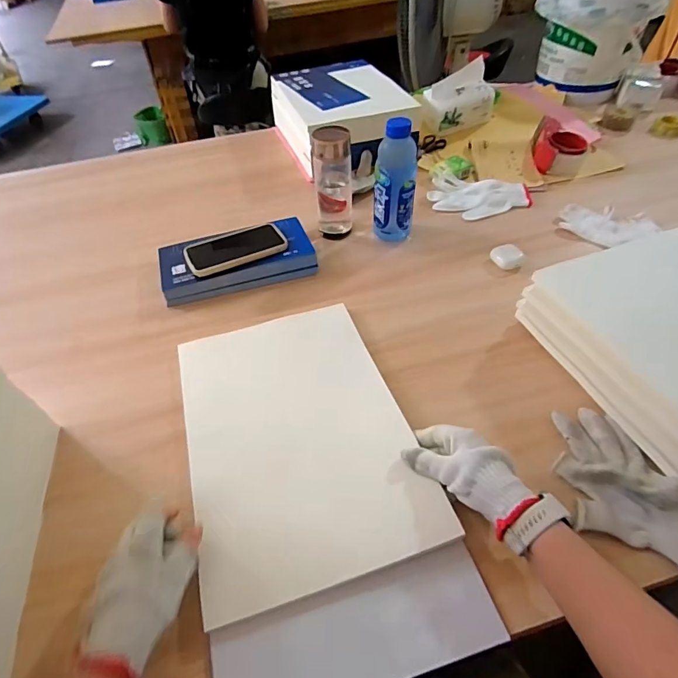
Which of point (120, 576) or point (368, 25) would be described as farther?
point (368, 25)

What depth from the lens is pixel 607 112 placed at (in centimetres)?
108.4

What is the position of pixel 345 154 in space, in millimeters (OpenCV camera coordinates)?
(9, -305, 700)

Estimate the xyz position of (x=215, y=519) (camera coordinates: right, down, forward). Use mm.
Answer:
(-135, 196, 463)

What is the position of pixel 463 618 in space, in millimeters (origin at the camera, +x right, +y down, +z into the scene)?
(112, 254, 398)

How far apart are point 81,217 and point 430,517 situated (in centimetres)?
88.6

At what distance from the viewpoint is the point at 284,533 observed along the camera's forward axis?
17.97 inches

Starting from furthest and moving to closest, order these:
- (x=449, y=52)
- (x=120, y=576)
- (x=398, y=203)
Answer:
(x=449, y=52) > (x=398, y=203) > (x=120, y=576)

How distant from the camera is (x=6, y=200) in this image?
89.4 cm

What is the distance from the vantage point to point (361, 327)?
2.145 feet

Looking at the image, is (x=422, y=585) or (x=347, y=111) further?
(x=347, y=111)

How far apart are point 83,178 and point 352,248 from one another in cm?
65.9

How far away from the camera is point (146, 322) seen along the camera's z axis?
67.4cm

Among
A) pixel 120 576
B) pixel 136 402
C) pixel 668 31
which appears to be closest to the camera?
pixel 120 576

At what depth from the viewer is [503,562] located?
17.10 inches

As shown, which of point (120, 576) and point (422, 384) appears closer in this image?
point (120, 576)

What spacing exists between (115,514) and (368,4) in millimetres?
2544

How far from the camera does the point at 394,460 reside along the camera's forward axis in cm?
48.5

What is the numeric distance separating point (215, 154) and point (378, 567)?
98.8cm

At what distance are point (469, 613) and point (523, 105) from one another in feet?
3.667

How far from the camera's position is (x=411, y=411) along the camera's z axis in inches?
22.20

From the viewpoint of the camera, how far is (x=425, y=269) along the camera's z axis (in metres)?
0.742

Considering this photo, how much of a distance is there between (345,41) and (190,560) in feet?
8.435
